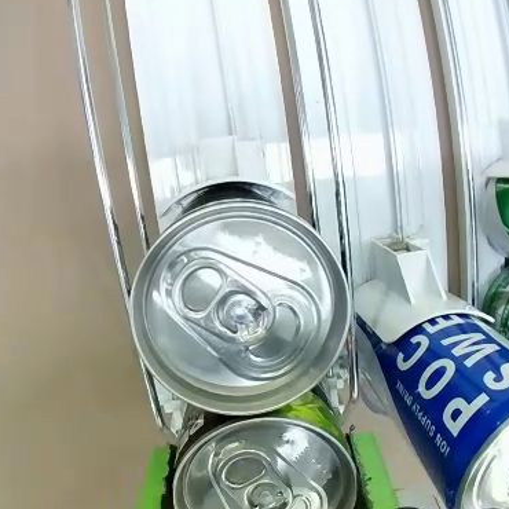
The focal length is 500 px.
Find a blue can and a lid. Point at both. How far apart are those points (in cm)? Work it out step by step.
Blue can: at (505, 436), depth ≈ 10.9 cm
Lid: at (242, 306), depth ≈ 11.4 cm
Gap across the image ≈ 7.4 cm
Depth gap = 11.4 - 10.9 = 0.5 cm
Straight-line distance = sqrt(gap across the image^2 + depth gap^2) = sqrt(7.4^2 + 0.5^2) = 7.4 cm
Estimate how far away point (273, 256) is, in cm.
11.3
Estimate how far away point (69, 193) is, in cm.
22.5
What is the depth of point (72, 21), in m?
0.20
